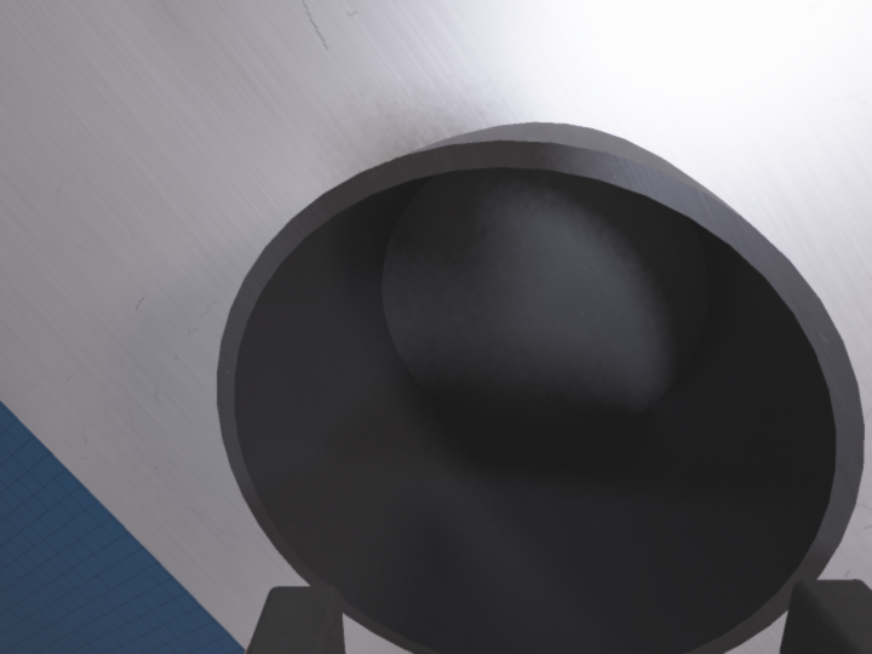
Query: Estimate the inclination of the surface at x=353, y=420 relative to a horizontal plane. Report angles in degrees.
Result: 88°.
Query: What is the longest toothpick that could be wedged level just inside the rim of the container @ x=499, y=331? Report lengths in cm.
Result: 11.5 cm.
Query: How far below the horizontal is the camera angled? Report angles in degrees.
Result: 63°.
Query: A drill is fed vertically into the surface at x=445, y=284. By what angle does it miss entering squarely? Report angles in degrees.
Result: 0°.
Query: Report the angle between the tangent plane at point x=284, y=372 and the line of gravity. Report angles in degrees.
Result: 1°.
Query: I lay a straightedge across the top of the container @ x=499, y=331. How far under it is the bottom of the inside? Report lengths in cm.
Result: 9.2 cm.
